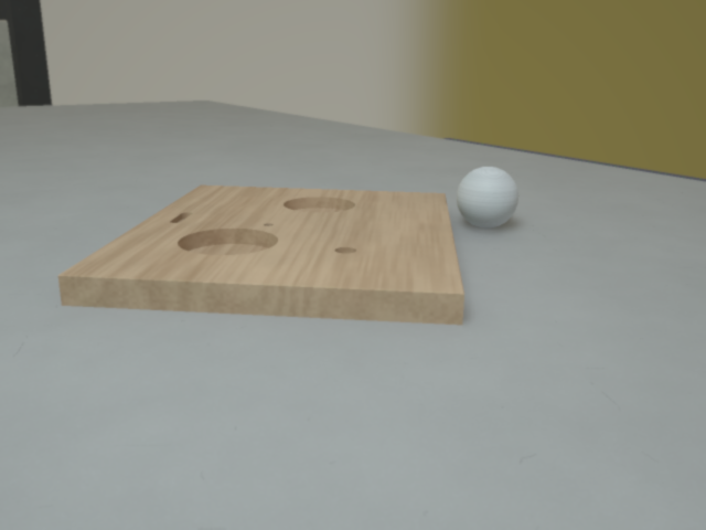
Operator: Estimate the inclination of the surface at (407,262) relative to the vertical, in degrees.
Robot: 90°
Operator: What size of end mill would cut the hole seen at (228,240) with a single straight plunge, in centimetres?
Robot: 5.2 centimeters
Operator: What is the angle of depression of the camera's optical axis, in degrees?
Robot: 18°
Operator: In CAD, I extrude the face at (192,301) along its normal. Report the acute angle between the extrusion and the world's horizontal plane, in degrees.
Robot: 0°
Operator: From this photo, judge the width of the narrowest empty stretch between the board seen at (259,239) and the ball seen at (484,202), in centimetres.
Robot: 0.6 centimeters
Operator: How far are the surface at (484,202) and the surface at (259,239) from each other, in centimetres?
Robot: 14.4 centimeters
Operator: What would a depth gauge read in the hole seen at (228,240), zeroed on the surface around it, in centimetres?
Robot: 0.9 centimeters
